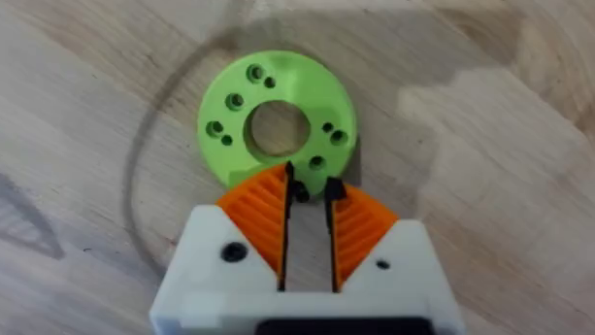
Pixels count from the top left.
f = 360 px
How far is the surface at (367, 213) away from the surface at (278, 254)? Answer in cm.
around 5.2 centimetres
distance camera the surface at (278, 254)
Answer in cm.
around 14.4 centimetres
depth of the surface at (210, 146)
Answer in cm.
around 19.5 centimetres
